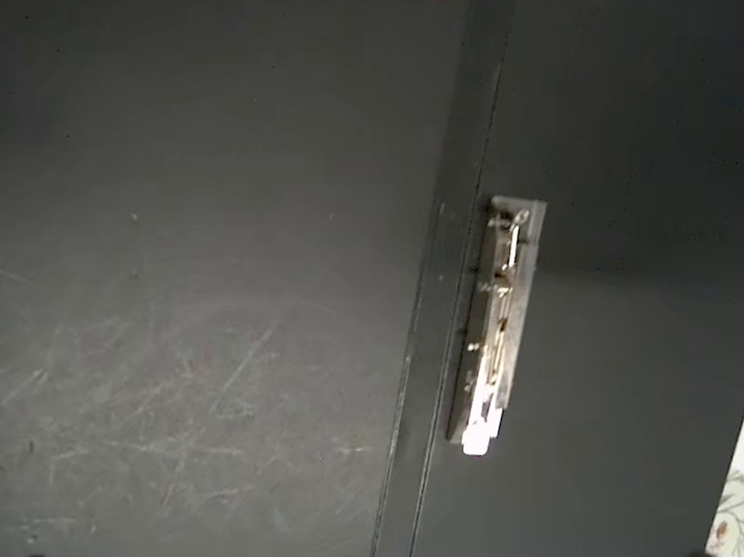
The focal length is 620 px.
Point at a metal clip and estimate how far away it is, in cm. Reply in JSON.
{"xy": [515, 217], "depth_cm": 25.4}
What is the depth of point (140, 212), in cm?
18.3
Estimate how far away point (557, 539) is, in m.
0.319
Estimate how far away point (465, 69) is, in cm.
22.6
